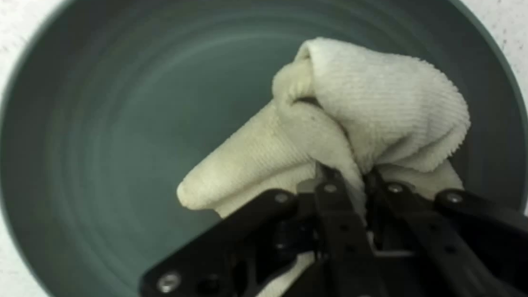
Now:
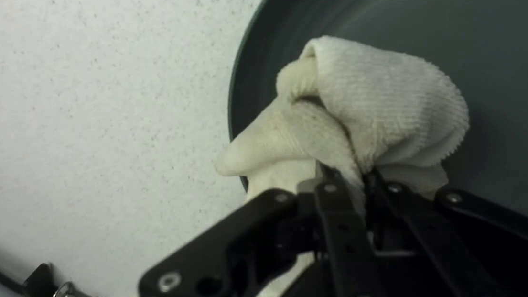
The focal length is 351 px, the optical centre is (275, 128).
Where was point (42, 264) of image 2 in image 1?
out of view
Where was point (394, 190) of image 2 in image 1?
on the gripper
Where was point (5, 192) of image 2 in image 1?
out of view
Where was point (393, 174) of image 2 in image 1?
moved
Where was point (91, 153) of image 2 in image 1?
out of view
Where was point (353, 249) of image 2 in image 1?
on the gripper
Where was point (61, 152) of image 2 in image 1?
out of view
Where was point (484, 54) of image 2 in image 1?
hidden
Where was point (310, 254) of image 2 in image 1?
moved
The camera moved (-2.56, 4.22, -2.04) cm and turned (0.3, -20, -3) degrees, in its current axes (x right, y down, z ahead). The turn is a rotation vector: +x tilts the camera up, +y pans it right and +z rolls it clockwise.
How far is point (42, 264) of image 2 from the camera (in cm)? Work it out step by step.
Match in image 1: out of view, so can't triangulate
Depth: about 41.4 cm
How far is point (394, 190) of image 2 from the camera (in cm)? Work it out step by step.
Match in image 1: it moves with the camera, so can't triangulate
Depth: about 12.6 cm
